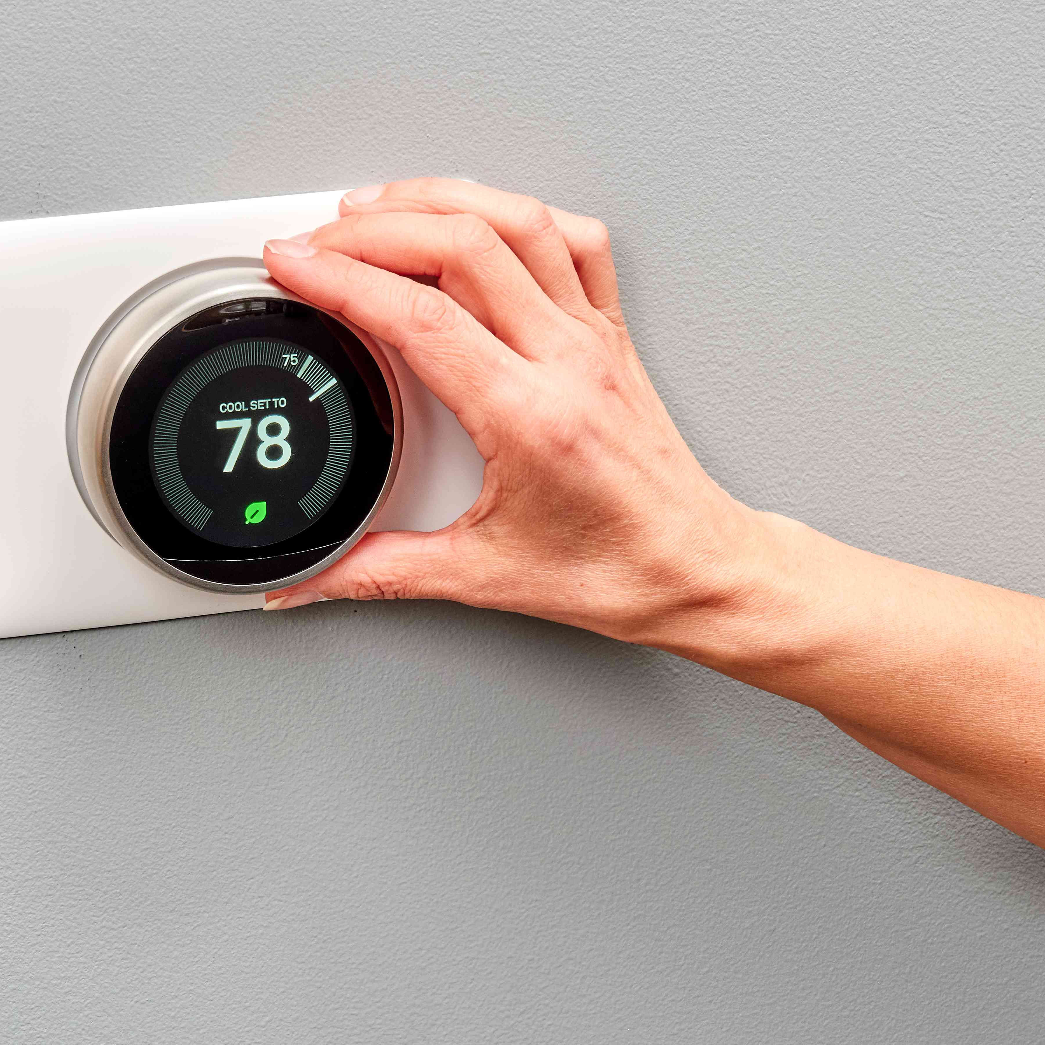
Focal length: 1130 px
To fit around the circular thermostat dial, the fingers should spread 0.086 m.
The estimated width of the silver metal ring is 0.082 m.
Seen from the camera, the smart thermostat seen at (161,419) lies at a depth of 0.292 m.
